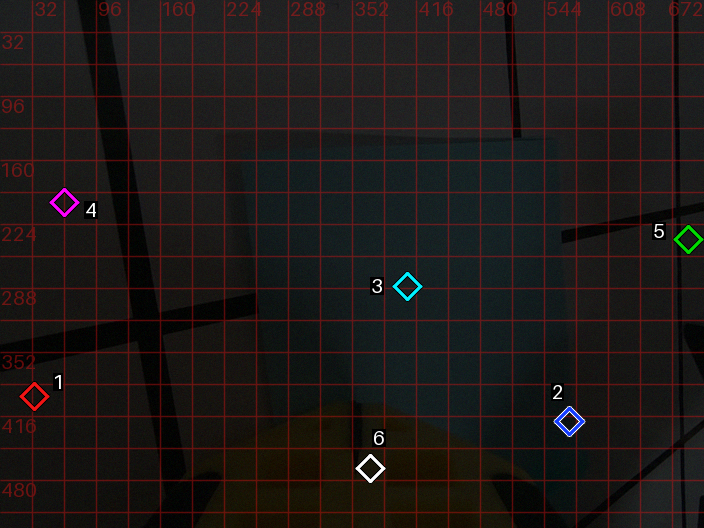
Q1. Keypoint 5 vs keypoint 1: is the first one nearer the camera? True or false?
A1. False.

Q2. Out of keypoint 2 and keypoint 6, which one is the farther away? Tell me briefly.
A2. Keypoint 2 lies farther out.

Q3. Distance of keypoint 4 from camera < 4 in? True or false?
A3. True.

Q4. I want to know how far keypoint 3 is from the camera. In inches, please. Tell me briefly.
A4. 4.0 in.

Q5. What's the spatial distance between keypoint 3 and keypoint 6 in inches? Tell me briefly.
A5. ~1.8 in

